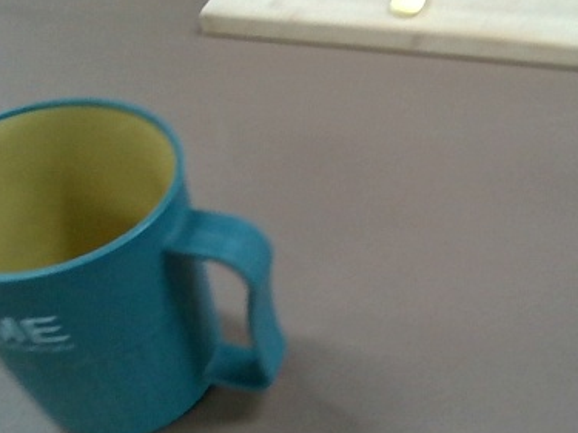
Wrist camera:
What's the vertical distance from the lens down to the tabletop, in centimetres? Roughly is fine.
21 cm.
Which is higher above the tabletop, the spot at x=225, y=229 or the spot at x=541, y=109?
The spot at x=225, y=229.
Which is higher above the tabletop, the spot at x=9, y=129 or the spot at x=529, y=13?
The spot at x=9, y=129.
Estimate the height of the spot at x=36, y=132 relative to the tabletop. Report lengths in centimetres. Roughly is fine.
9 cm.
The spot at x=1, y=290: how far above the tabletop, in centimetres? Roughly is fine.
9 cm.
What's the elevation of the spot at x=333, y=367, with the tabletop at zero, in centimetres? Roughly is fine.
0 cm.
